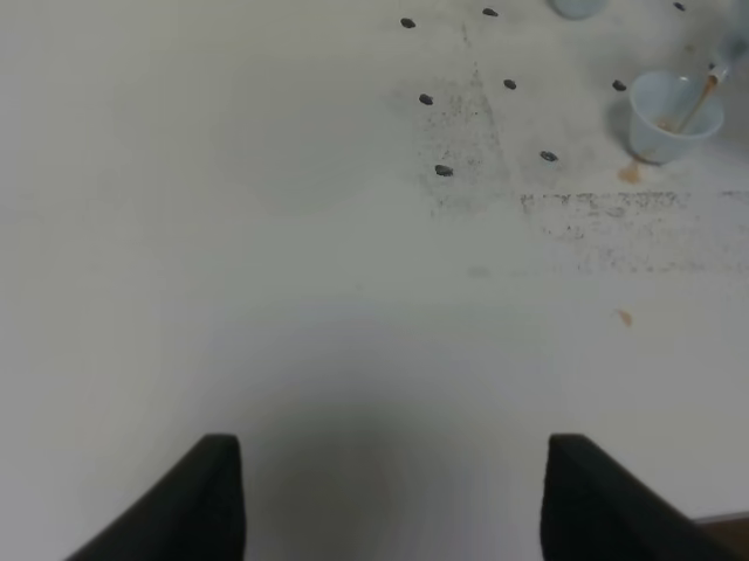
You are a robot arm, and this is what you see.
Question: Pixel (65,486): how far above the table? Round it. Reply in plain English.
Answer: Pixel (65,486) is 0 cm above the table.

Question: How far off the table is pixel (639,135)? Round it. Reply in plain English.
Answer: Relative to the table, the height of pixel (639,135) is 2 cm.

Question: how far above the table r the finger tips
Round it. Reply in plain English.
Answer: To bring its tips level with the table, the hand must descend 20 cm.

